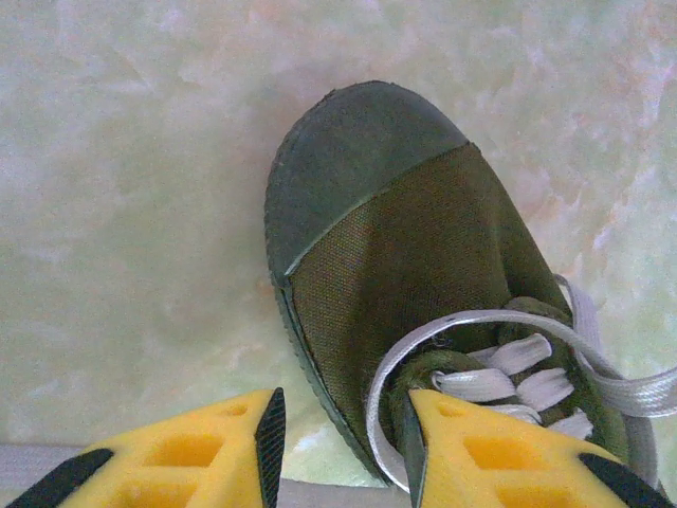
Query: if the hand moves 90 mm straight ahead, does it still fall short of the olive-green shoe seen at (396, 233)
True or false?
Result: false
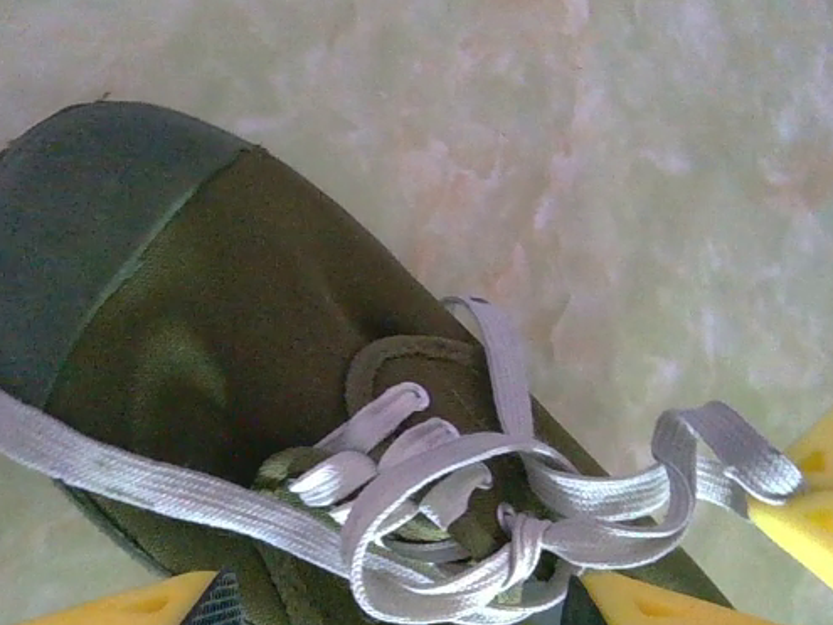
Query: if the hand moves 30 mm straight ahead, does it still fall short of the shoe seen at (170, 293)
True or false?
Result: true
